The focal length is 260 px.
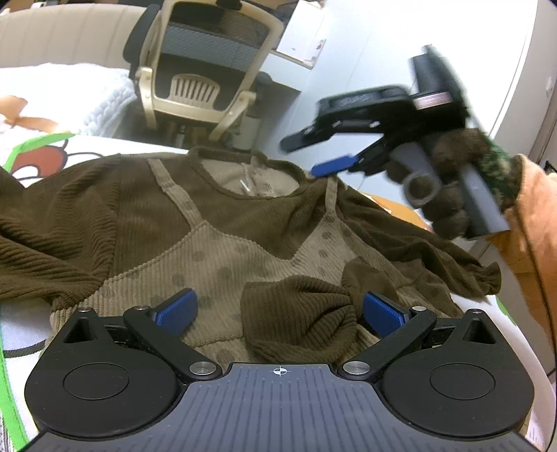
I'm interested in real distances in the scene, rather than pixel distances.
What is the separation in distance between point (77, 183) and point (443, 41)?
1.100m

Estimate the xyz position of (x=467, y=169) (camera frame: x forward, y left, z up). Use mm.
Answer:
(177, -164, 52)

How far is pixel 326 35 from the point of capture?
3.932 ft

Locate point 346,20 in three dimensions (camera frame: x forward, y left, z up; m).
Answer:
(1.050, -0.373, 1.151)

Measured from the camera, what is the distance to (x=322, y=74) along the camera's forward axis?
1.240 metres

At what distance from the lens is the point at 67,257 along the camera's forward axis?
125 millimetres

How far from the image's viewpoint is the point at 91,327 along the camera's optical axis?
0.229 feet

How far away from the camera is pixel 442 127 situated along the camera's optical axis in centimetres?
18.6

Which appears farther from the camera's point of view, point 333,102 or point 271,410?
point 333,102

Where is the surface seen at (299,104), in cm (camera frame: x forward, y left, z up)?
(141.9, -12.2, 74.5)

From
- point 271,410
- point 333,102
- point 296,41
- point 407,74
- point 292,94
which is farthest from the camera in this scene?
point 292,94

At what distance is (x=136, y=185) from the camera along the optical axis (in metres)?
0.195

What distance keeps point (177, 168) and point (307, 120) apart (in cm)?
126.9

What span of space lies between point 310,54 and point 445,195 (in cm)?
152.9

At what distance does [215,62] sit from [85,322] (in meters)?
1.026

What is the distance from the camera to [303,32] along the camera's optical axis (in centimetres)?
123.7

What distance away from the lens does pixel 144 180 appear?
20.4cm

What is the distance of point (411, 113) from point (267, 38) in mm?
861

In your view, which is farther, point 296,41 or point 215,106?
point 296,41

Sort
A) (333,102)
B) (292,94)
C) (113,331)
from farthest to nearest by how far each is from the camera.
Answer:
(292,94) → (333,102) → (113,331)

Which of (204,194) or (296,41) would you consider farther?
(296,41)

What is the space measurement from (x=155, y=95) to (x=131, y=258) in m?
0.909

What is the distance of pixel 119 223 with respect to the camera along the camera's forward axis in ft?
0.518
